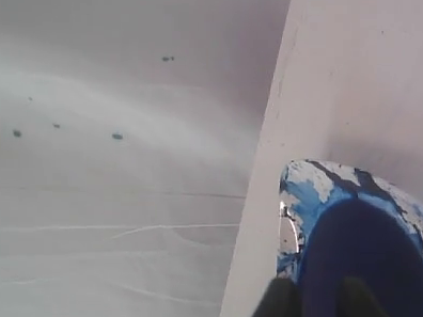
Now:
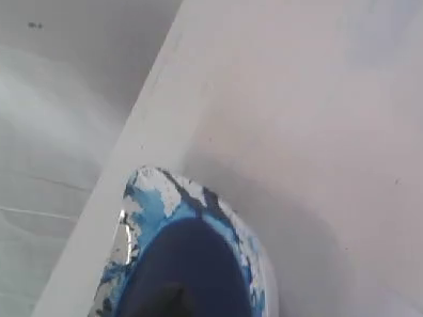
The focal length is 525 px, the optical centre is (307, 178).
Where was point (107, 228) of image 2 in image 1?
[269, 225]
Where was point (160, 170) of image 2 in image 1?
[308, 161]
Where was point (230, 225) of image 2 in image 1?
[389, 198]
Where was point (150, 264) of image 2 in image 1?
[317, 249]
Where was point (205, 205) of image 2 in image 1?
[359, 184]
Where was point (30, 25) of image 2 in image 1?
[163, 59]
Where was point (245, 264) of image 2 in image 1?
[413, 231]
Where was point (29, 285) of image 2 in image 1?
[210, 290]
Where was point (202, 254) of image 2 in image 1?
[366, 231]
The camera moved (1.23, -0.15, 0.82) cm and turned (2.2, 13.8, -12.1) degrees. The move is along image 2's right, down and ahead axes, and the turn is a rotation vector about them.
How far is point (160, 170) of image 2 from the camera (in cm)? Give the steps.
In image 1: (308, 161)
Lens distortion: small
With the camera's turn undone = (308, 161) rotated by (-2.2, -13.8, 12.1) degrees = (182, 168)
Shift in x = 182 - 160 = 22 px
Pixels from centre = 182 - 307 = -125 px
Depth = (focal length * move right - pixels from centre * move ahead) / shift = (525 * 1.23 - (-125) * 0.82) / 22 = (645.75 - (-102.5)) / 22 = 748.25 / 22 = 34.0 cm
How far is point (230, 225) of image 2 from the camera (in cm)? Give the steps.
In image 1: (389, 198)
Lens distortion: small
With the camera's turn undone = (389, 198) rotated by (-2.2, -13.8, 12.1) degrees = (255, 221)
Shift in x = 255 - 230 = 25 px
Pixels from centre = 255 - 307 = -52 px
Depth = (focal length * move right - pixels from centre * move ahead) / shift = (525 * 1.23 - (-52) * 0.82) / 25 = (645.75 - (-42.64)) / 25 = 688.39 / 25 = 27.5 cm
